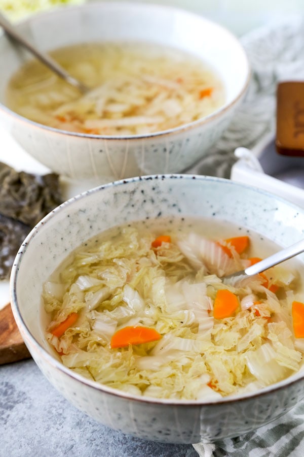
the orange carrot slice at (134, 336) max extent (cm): 2.7
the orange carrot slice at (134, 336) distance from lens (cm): 46.8
